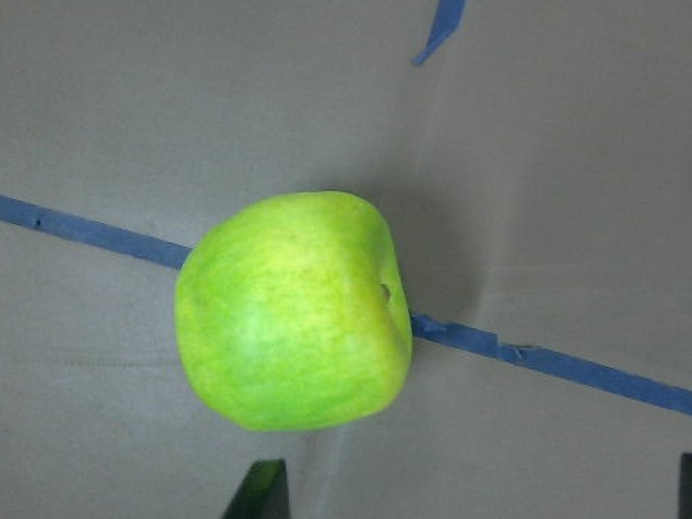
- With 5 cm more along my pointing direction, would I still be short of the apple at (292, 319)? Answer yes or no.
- no
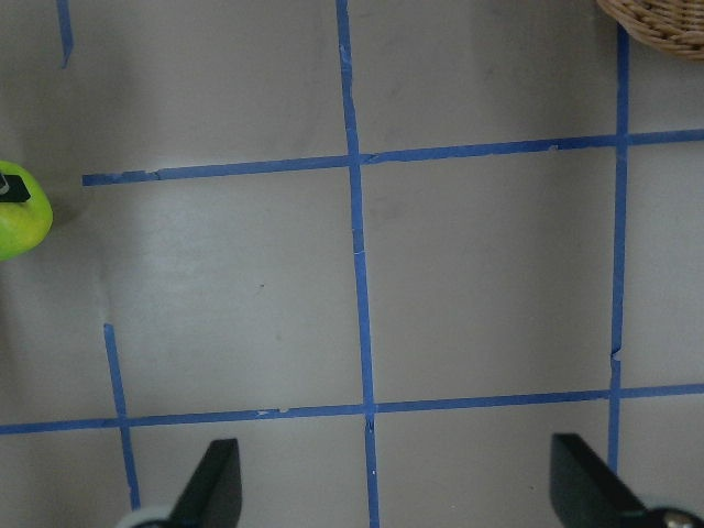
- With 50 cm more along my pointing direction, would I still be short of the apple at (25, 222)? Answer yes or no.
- no
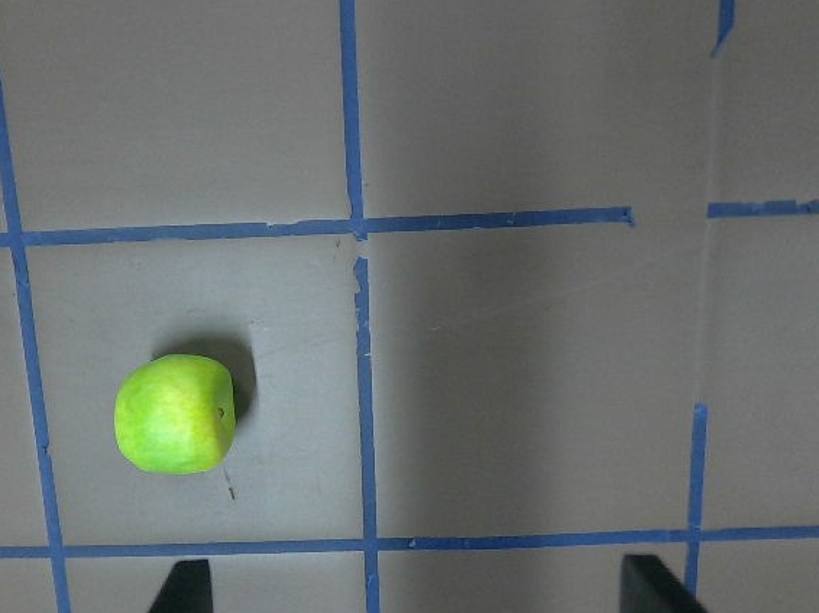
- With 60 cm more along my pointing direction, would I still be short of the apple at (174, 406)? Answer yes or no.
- no
